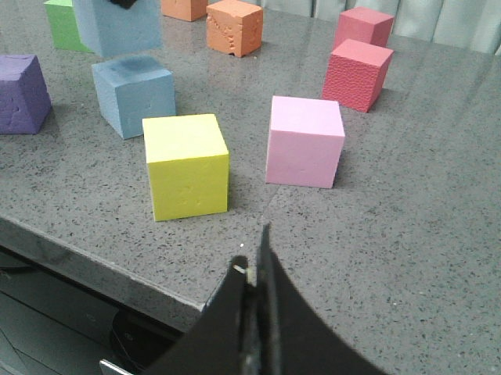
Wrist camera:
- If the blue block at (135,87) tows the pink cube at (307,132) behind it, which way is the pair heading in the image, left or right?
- left
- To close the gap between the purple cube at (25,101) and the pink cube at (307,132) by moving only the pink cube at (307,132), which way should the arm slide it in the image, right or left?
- left
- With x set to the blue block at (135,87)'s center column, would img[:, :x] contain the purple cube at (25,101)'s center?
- yes
